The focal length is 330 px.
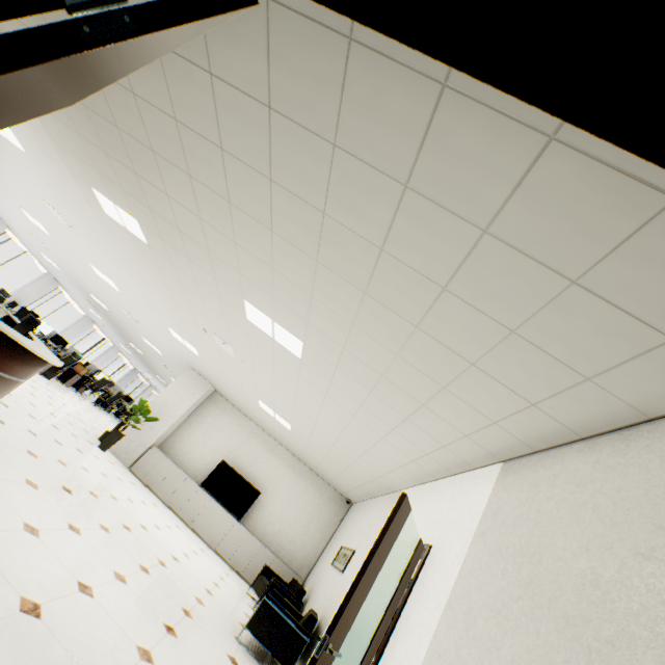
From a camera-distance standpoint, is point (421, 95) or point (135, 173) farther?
point (135, 173)

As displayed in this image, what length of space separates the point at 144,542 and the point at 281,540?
477 centimetres

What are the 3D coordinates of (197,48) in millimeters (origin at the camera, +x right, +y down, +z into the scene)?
(-842, -1778, 2080)

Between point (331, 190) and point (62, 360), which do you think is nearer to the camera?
point (331, 190)

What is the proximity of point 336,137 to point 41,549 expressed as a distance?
4057 mm

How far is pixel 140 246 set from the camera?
539 cm

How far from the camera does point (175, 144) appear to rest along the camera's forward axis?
2922 mm

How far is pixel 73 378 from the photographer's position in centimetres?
1356

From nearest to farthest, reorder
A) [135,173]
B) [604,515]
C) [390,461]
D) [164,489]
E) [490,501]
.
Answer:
[604,515]
[490,501]
[135,173]
[390,461]
[164,489]

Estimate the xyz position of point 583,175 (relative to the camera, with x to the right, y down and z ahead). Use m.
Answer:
(1.02, -0.64, 1.36)

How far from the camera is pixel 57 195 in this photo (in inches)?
249

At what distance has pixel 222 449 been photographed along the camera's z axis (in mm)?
9766

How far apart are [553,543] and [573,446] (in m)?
0.74

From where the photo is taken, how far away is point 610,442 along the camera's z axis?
212cm

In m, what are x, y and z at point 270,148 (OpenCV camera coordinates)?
(-0.42, -1.26, 2.28)

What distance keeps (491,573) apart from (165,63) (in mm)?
4240

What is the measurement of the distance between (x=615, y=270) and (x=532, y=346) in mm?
674

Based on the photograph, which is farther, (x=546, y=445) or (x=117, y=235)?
(x=117, y=235)

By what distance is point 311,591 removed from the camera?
7.07 meters

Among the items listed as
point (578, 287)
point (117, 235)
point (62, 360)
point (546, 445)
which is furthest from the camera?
point (62, 360)

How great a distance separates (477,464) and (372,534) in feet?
9.99

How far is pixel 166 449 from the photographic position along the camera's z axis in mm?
9547

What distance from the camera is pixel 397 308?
8.55ft
